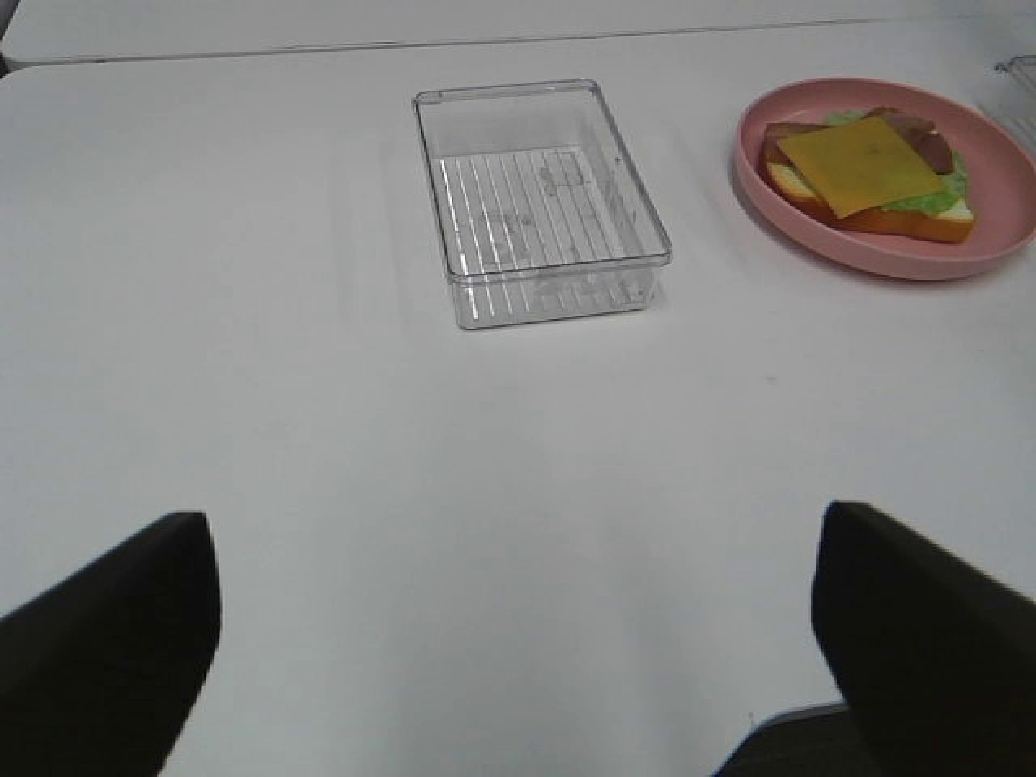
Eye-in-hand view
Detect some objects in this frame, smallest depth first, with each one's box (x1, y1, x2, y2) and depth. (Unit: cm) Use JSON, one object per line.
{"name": "bread slice", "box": [761, 142, 976, 243], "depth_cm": 53.3}
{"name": "green lettuce", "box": [824, 110, 968, 215], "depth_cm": 54.3}
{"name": "cheese slice", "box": [777, 117, 944, 219], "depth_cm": 55.6}
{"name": "brown meat slice", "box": [915, 133, 953, 175], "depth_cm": 57.0}
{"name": "pink plate", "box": [735, 78, 1036, 280], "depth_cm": 57.2}
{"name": "brown meat slice", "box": [762, 121, 827, 165], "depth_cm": 58.4}
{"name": "brown meat slice", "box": [866, 107, 936, 152], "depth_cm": 58.5}

